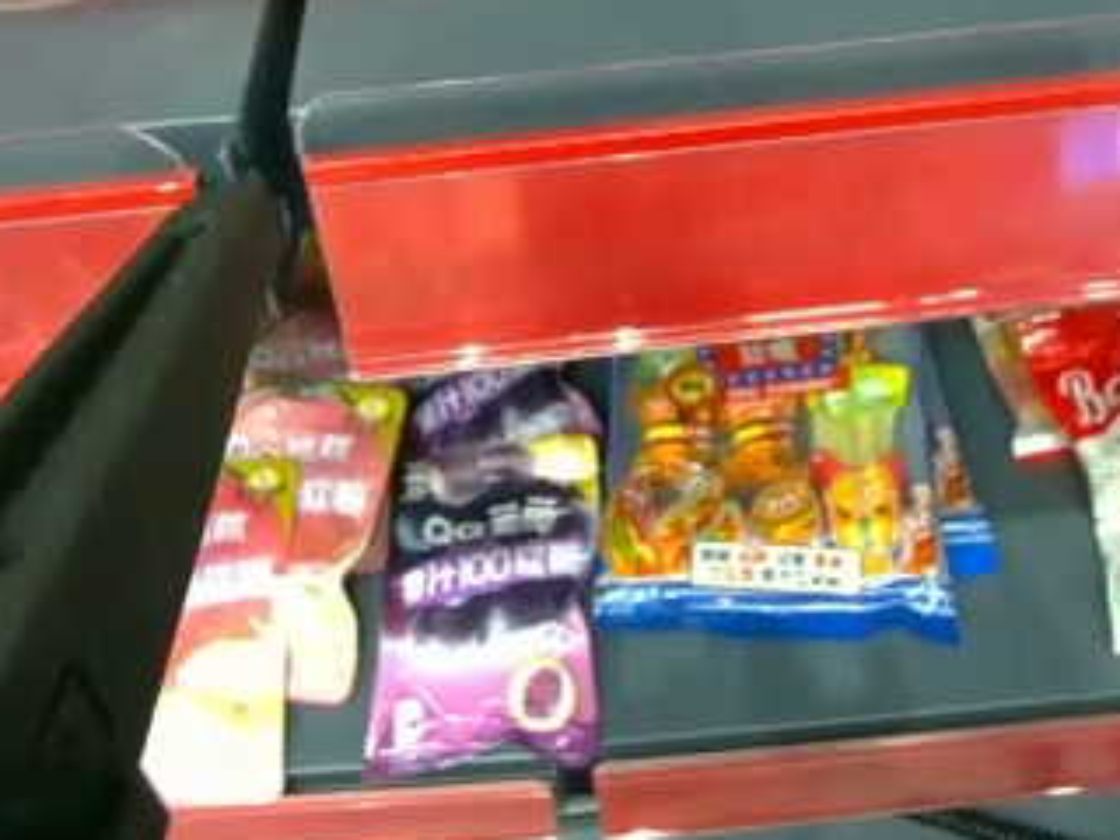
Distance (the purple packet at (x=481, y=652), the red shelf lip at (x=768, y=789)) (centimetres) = 13.0
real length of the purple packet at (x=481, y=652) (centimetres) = 13.3
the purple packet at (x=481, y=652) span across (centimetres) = 8.7
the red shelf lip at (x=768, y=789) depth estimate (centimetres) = 46.6
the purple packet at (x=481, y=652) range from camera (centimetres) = 48.7
